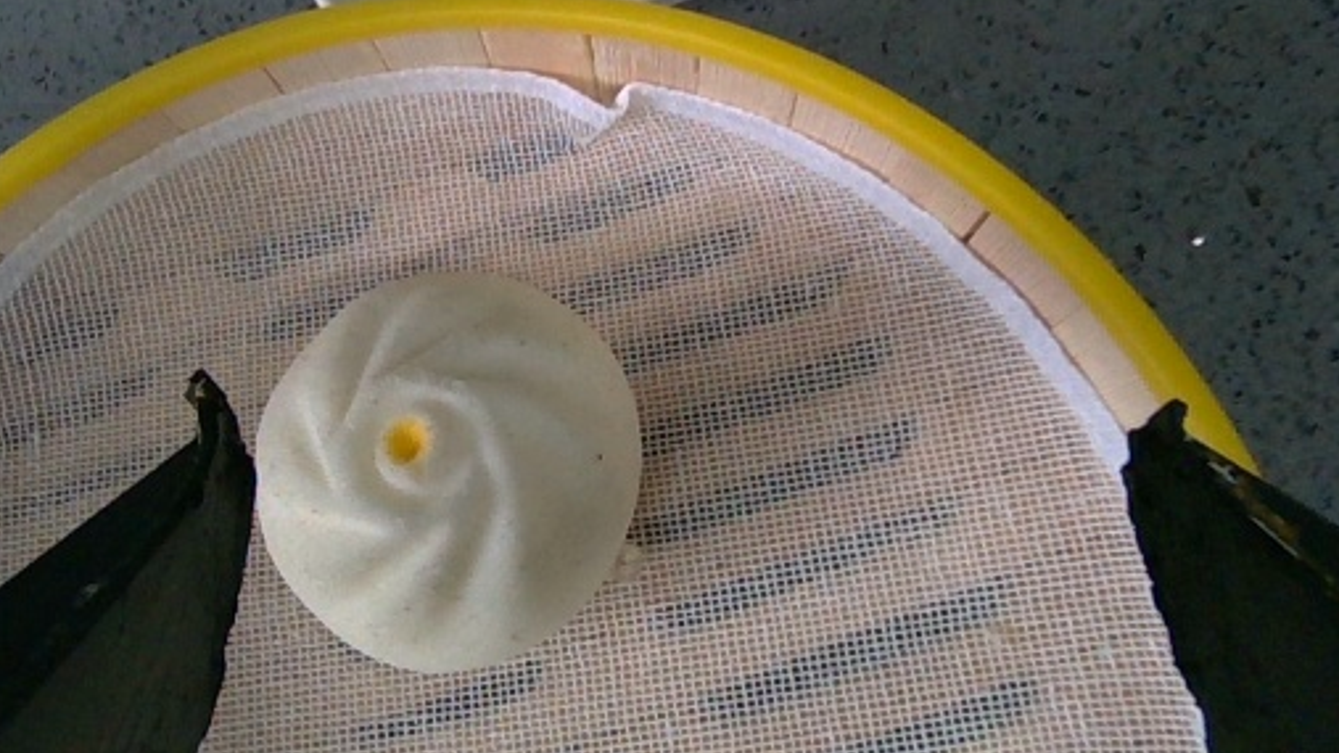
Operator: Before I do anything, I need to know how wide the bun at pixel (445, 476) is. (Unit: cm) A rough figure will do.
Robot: 6
